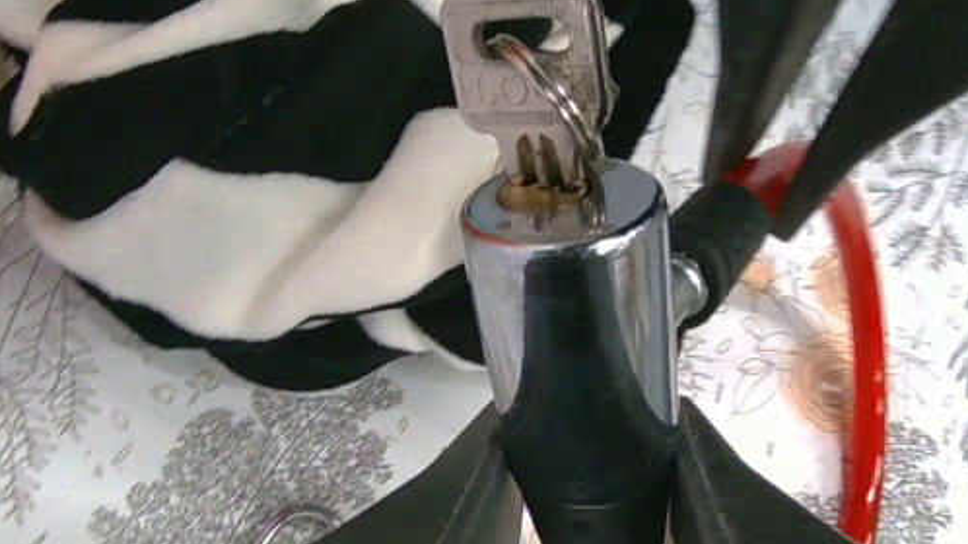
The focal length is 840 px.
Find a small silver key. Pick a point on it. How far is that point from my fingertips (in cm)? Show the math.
Where the fingertips would meet: pixel (596, 409), depth ≈ 14.9 cm
Small silver key: pixel (533, 90), depth ≈ 9.6 cm
Ahead = object depth - fingertip depth = 9.6 - 14.9 = -5.3 cm
Right of the fingertips ≈ -0.6 cm
Down from the fingertips ≈ -4.3 cm
Straight-line distance = √(ahead² + right² + down²) = √((-5.3)² + (-0.6)² + (-4.3)²) = 6.9 cm
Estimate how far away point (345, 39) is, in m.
0.245
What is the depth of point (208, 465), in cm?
28.6
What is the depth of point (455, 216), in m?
0.257
